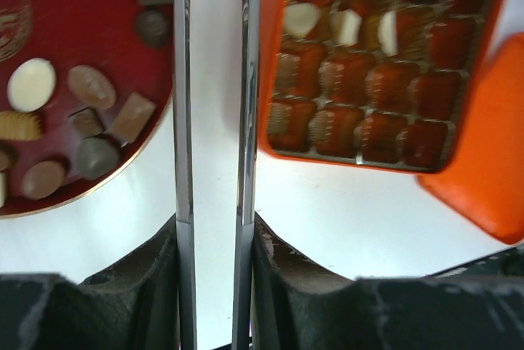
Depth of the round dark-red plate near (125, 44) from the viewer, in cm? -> 24.8 centimeters.
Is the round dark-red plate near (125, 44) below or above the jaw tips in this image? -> Above.
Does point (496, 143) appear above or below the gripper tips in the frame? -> Above.
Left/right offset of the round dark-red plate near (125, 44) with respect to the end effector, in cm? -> 7.2 centimeters to the left.
